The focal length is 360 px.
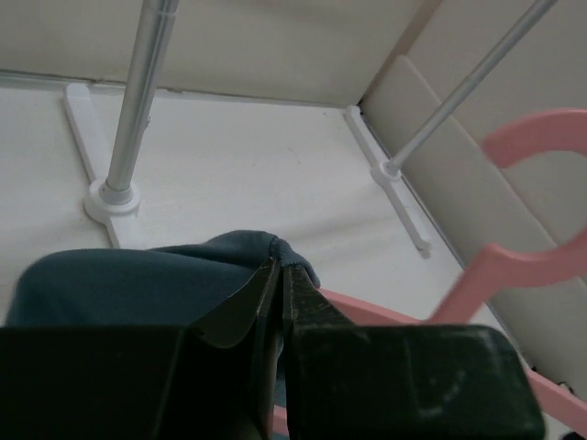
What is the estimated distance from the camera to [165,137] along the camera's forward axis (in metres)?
0.536

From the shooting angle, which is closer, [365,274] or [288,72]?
[365,274]

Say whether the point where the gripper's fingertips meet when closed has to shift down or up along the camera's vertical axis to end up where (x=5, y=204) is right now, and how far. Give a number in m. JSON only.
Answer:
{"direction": "up", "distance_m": 0.038}

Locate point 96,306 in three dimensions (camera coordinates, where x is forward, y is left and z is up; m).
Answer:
(0.200, 0.112, -0.046)

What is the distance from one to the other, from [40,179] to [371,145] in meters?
0.598

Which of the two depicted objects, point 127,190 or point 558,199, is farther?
point 558,199

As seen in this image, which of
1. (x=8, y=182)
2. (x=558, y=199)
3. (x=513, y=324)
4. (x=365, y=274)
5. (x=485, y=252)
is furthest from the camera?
(x=513, y=324)

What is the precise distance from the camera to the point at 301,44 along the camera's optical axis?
0.676m

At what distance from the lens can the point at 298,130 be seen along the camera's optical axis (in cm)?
70.9

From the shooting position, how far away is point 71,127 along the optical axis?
0.468 meters

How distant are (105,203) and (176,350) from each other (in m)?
0.421

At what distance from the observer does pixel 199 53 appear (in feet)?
1.945

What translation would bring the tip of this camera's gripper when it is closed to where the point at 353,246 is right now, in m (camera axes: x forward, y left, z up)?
(0.452, -0.102, -0.019)

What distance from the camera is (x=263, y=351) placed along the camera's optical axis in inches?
3.35

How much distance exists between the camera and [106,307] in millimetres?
201

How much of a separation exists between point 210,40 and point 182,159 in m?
0.213

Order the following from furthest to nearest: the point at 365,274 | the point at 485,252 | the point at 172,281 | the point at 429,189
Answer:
the point at 429,189 > the point at 365,274 > the point at 172,281 > the point at 485,252

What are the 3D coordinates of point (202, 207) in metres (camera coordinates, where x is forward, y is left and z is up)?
(0.498, 0.130, 0.024)

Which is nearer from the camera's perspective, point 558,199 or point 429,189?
point 558,199

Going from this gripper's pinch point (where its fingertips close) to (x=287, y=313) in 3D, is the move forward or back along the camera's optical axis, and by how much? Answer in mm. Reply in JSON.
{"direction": "back", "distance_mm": 62}

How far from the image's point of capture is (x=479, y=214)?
2.412ft

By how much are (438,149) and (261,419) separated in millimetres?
798

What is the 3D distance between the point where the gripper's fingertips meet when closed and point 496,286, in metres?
0.100

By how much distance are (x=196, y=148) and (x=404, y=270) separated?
40.6cm

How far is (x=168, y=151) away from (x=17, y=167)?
18.1 cm

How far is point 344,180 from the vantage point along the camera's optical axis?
691 mm

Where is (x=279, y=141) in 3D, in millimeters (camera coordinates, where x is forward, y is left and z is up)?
(661, 31, 154)
